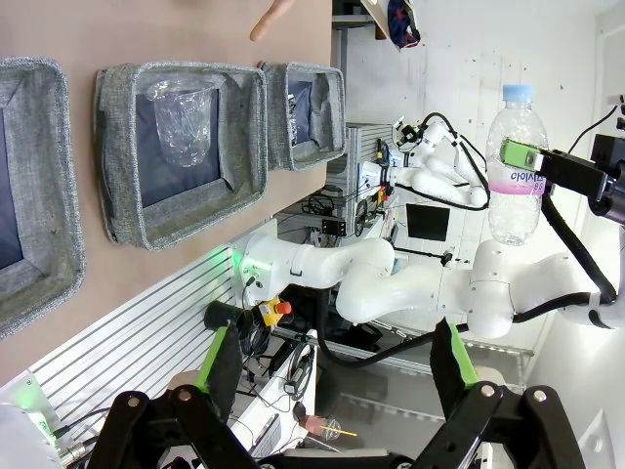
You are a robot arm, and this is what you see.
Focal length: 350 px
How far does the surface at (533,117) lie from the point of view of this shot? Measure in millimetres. 286
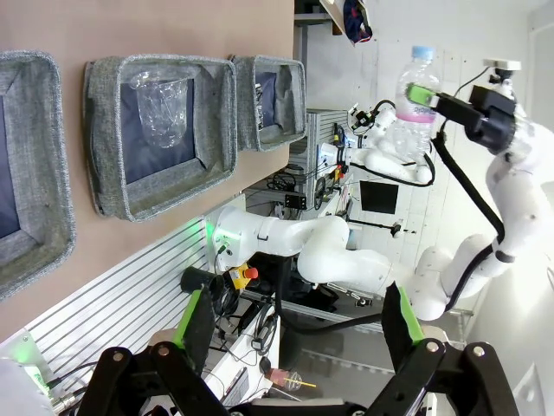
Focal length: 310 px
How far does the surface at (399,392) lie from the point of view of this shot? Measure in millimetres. 77
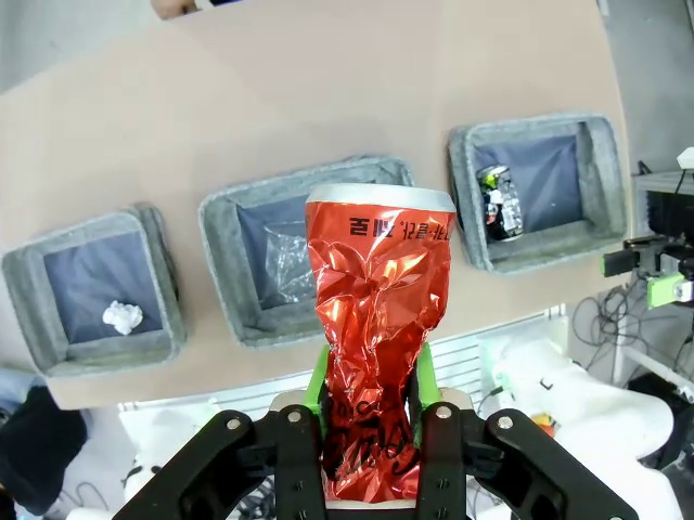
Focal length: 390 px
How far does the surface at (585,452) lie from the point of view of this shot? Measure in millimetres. 482
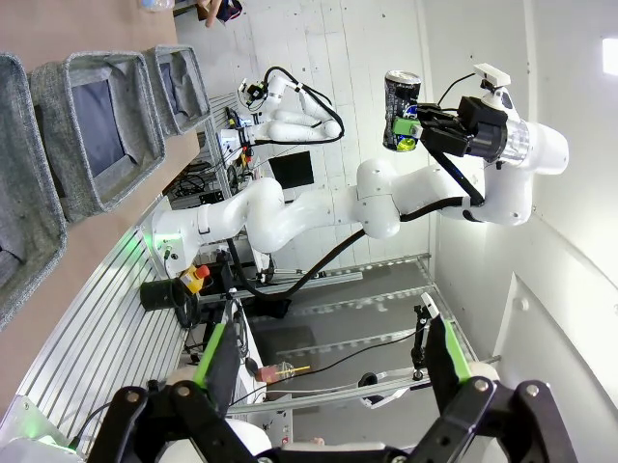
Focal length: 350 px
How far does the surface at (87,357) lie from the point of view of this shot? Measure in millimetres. 568
